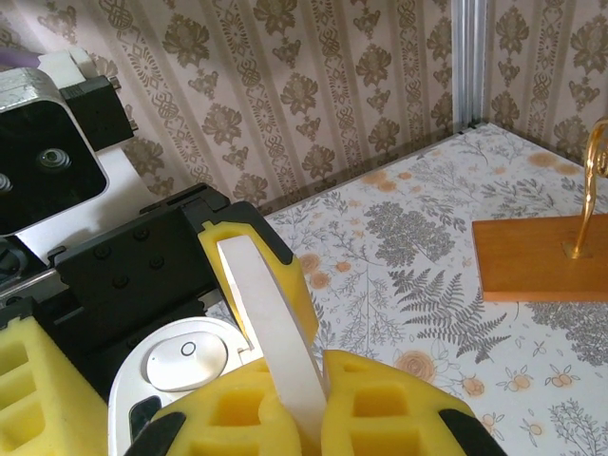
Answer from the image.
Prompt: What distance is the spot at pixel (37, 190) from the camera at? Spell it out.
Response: Five inches

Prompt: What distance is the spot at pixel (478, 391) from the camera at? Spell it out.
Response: Fourteen inches

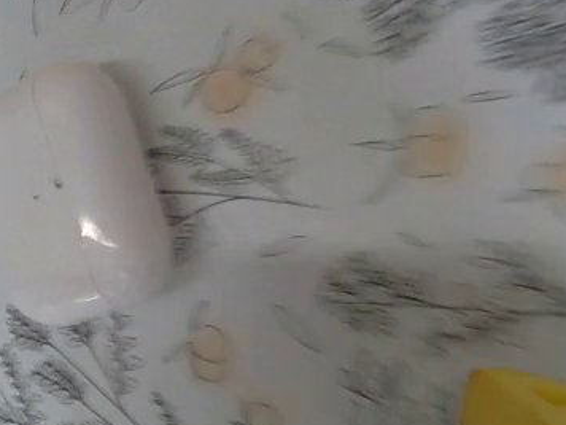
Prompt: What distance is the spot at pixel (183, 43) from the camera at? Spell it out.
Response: Six inches

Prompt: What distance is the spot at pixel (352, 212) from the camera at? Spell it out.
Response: Five inches

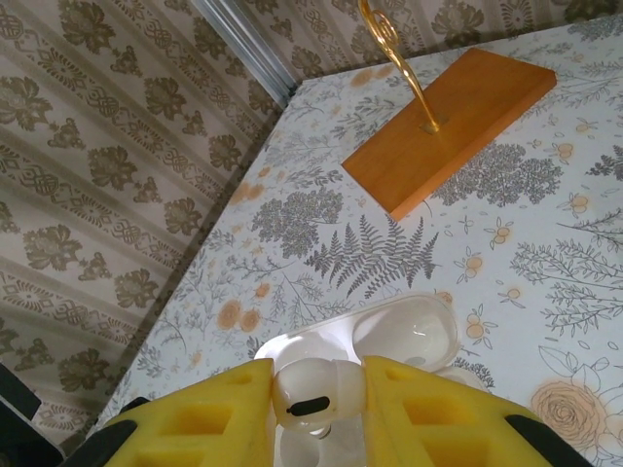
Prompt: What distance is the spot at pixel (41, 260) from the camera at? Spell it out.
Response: Twenty-one inches

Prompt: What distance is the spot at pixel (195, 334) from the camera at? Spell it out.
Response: Twenty inches

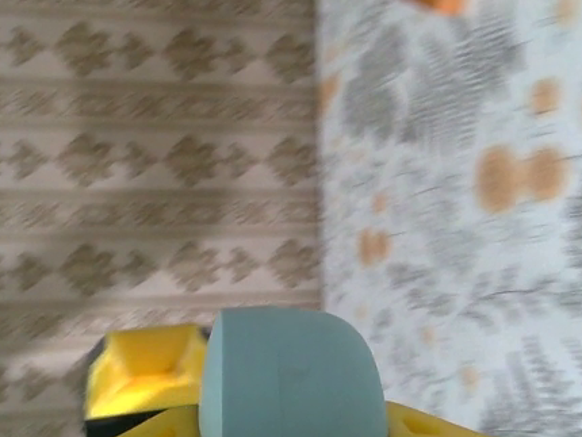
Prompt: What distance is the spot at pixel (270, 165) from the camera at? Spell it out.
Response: Twenty-nine inches

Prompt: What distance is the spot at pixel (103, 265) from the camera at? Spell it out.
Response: Twenty-seven inches

